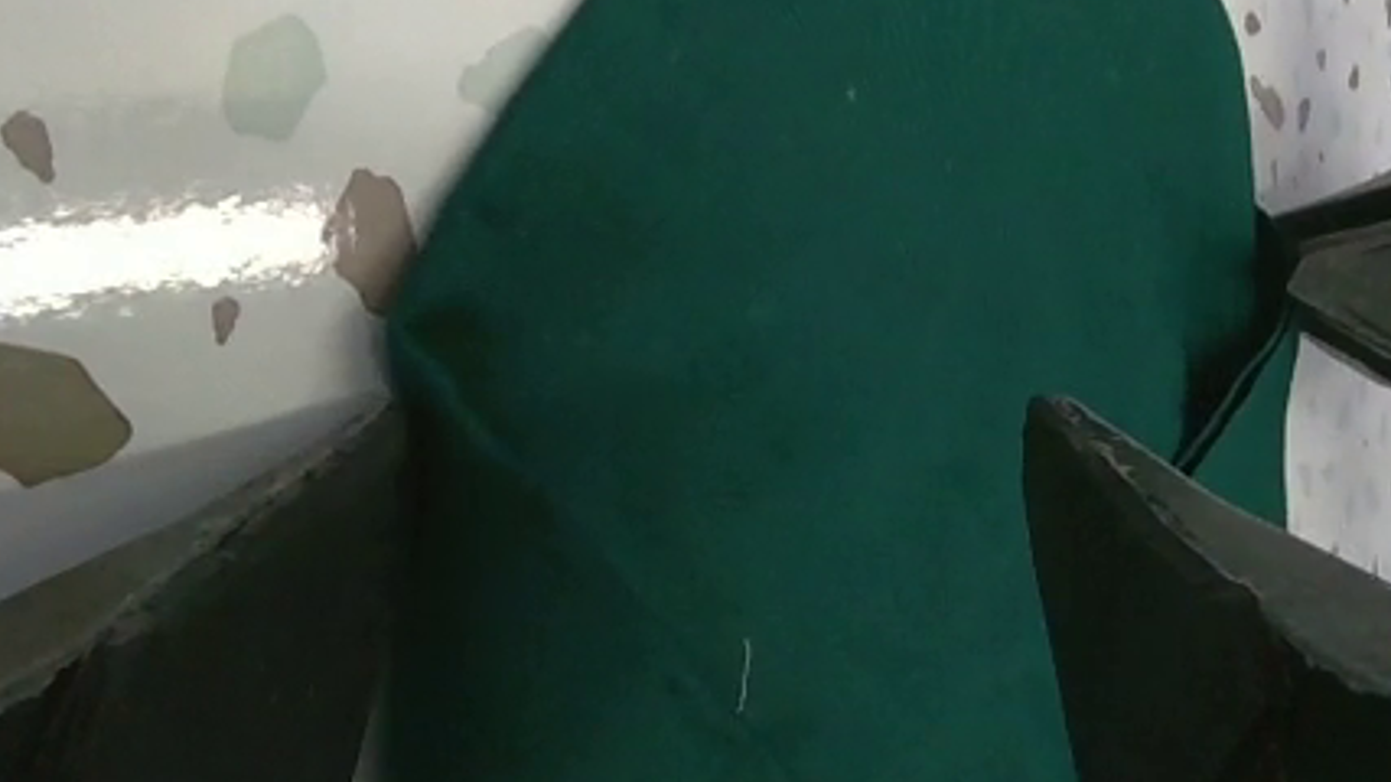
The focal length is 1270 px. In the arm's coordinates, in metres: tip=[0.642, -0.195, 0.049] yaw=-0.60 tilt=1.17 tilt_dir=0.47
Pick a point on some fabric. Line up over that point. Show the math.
Fabric: pixel (874, 161)
Spot straight below the gripper: (553, 411)
Error right in the picture ≈ 0.070 m
Error up in the picture ≈ 0.041 m
Picture right, in the arm's axes = (cos(yaw), sin(yaw)) = (cos(-0.60), sin(-0.60)) = (0.825, -0.565)
Picture up, in the arm's axes = (-sin(yaw), cos(yaw)) = (0.565, 0.825)
Move = error right × picture right + error up × picture up = 0.070 × (0.825, -0.565) + 0.041 × (0.565, 0.825) = (0.081, -0.006) m
Goal = tip + move = (0.642, -0.195) + (0.081, -0.006) = (0.723, -0.201) m
Length of the move = √(0.081² + (-0.006)²) = 0.081 m
Lined up already (within 0.02 m)? 0.081 ≥ 0.02, so no
